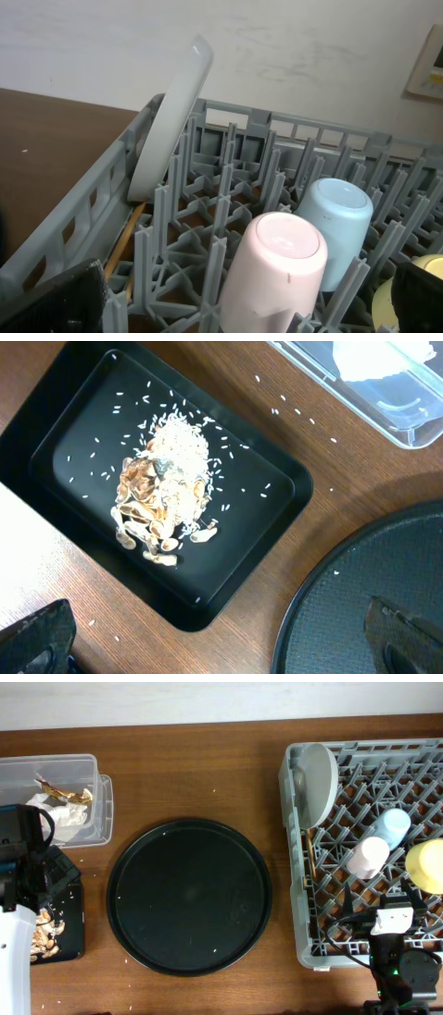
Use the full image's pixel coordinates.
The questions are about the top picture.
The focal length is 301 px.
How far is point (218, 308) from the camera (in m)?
0.239
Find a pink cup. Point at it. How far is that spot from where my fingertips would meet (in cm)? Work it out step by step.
Where the fingertips would meet: pixel (246, 275), depth ~ 9.5 cm
Pink cup: pixel (272, 268), depth ~ 18.4 cm
Forward = object depth - fingertip depth = 18.4 - 9.5 = 8.9 cm
Right of the fingertips ~ 1.6 cm
Down from the fingertips ~ 2.9 cm
Total distance = sqrt(forward**2 + right**2 + down**2) = sqrt(8.9**2 + 1.6**2 + 2.9**2) = 9.5 cm
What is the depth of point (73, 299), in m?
0.078
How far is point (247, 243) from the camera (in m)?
0.198
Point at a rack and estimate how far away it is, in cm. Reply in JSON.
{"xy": [75, 230], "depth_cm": 22.1}
